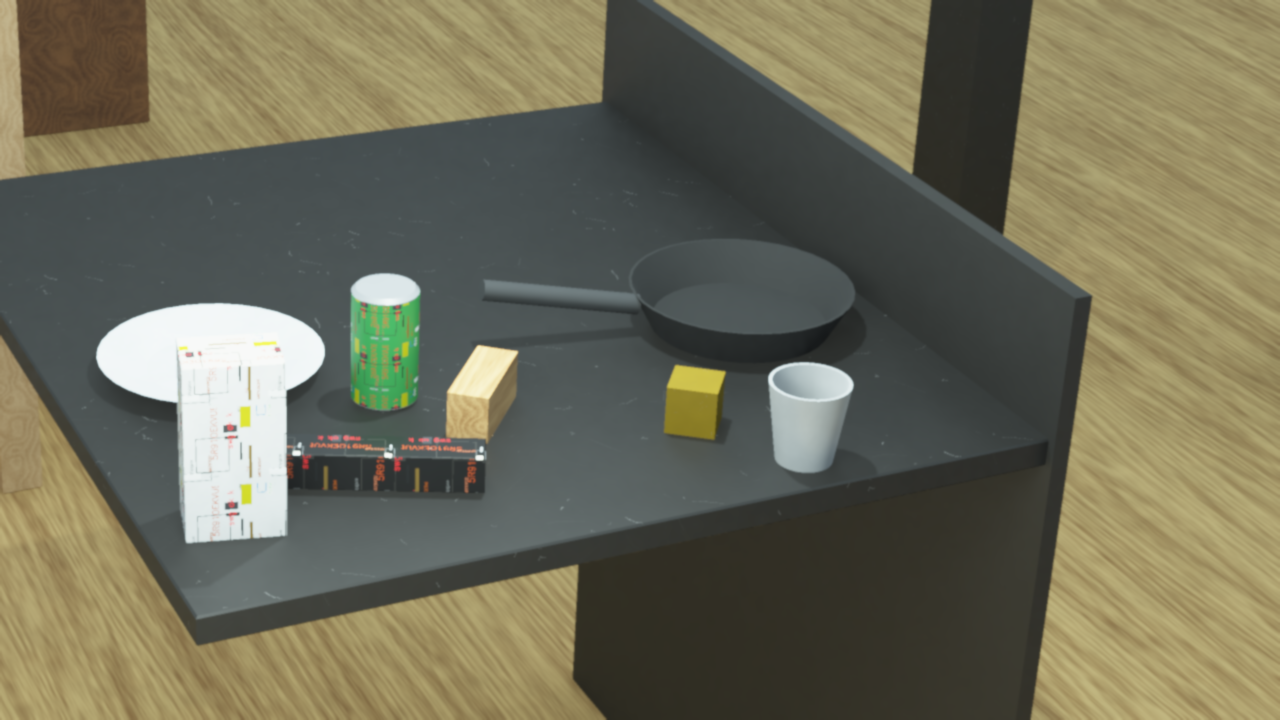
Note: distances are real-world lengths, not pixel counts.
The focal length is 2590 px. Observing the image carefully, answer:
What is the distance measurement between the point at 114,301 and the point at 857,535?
0.865 meters

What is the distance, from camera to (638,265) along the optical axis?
2766 millimetres

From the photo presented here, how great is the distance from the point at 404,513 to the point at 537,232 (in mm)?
660

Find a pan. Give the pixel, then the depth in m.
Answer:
(716, 298), 2.797 m

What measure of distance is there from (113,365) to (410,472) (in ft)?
1.201

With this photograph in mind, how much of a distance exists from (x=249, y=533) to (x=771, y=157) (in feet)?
3.011

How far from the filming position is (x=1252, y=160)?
5739 mm

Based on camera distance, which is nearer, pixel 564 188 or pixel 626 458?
pixel 626 458

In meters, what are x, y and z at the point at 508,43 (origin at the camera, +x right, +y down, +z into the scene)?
(-0.314, -0.755, 6.164)

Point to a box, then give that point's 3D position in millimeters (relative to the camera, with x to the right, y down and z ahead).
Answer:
[232, 436], at (-354, 67, 2248)

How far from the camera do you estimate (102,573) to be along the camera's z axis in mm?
3923

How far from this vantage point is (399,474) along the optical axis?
7.809 feet

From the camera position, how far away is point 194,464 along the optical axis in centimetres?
225.2

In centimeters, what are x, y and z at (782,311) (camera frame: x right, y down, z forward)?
(15.3, -5.2, 277.6)

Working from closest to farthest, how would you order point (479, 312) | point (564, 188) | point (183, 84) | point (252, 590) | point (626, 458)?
point (252, 590) < point (626, 458) < point (479, 312) < point (564, 188) < point (183, 84)

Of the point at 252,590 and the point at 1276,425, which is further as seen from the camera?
the point at 1276,425

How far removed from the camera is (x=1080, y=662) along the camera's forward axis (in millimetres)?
3848

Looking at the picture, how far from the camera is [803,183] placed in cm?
290.7

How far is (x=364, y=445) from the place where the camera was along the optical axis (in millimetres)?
2388
